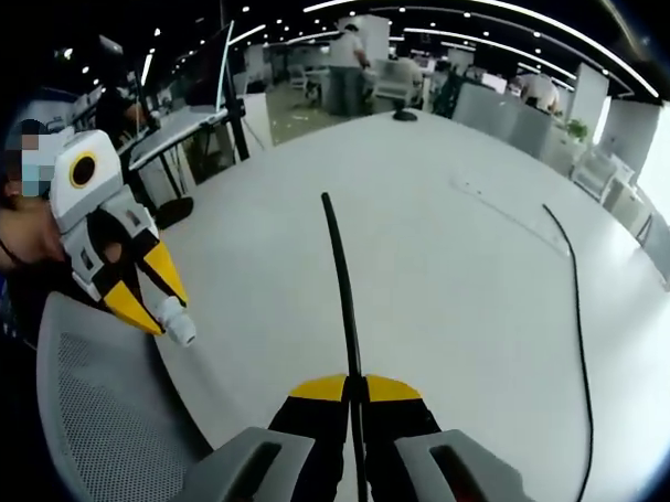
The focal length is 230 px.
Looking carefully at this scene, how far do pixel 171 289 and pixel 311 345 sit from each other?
0.152 metres

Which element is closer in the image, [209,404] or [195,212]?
[209,404]

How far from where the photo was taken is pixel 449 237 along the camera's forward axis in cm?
32.9

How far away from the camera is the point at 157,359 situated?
0.714 ft

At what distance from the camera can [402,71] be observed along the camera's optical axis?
205.8cm

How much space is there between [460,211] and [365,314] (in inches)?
10.62

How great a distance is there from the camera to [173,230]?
0.378m

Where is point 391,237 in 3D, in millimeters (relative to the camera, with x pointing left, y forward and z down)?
(-81, 332, -20)

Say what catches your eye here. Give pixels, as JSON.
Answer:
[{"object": "cable", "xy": [342, 274]}]

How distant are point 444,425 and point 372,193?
0.372 m

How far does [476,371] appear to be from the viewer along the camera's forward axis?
192mm

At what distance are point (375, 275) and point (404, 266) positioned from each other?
0.042 metres

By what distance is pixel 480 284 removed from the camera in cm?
26.7

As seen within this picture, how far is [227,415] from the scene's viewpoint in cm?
17.4

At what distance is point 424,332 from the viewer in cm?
23.1

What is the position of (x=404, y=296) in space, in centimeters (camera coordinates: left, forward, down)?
(-8.2, 26.4, 5.3)

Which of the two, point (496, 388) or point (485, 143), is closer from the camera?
point (496, 388)

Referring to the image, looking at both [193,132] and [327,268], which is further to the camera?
[193,132]
